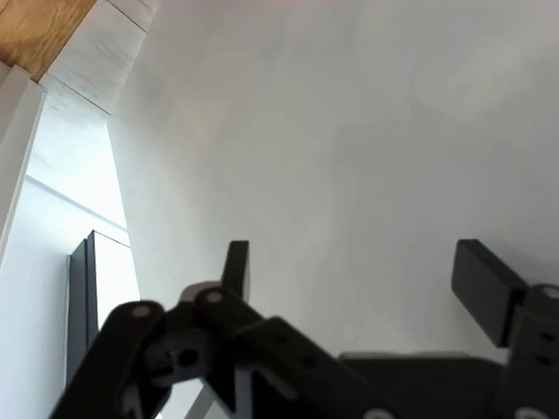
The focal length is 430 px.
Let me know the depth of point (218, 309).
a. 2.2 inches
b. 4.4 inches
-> b. 4.4 inches
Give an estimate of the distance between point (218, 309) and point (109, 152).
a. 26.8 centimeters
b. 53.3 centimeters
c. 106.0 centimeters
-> c. 106.0 centimeters
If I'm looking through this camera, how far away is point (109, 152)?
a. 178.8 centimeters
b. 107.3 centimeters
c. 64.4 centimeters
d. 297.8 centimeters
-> b. 107.3 centimeters
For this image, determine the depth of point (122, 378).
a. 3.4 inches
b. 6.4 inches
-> a. 3.4 inches
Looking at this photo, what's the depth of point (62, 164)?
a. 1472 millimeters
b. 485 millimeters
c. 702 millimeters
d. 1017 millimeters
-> d. 1017 millimeters
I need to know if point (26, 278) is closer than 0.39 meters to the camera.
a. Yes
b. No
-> b. No
